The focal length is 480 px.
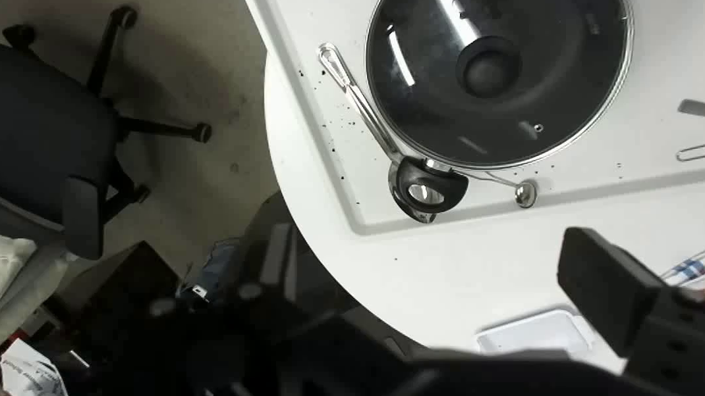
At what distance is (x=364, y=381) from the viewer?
0.083 m

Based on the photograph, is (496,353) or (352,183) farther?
(496,353)

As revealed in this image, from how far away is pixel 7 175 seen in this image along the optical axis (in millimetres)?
1232

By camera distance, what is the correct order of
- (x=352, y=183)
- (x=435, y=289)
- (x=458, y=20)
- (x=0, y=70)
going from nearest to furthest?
1. (x=458, y=20)
2. (x=352, y=183)
3. (x=435, y=289)
4. (x=0, y=70)

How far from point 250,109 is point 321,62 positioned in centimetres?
96.6

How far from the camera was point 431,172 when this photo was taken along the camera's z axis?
1.902 ft

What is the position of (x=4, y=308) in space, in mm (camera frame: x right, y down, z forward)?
(-835, 265, 1137)

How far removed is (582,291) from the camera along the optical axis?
0.151 metres

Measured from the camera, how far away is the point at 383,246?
797mm

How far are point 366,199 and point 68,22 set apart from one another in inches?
53.01

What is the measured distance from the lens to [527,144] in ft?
1.775

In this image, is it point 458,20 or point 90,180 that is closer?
point 458,20

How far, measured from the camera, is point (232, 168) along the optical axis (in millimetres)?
1704

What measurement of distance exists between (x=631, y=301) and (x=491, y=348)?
2.685ft

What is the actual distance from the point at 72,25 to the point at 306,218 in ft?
4.131

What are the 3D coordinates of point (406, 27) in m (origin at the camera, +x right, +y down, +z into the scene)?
(0.063, -0.202, 0.573)

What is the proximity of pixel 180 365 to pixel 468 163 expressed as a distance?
48.6cm

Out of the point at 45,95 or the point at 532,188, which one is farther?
the point at 45,95

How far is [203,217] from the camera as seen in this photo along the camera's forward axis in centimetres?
186.0

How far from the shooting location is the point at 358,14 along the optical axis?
23.46 inches

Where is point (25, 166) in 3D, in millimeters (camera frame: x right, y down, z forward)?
(-835, -80, 1205)

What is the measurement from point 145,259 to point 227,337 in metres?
2.012

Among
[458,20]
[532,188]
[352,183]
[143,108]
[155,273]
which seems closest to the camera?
[458,20]
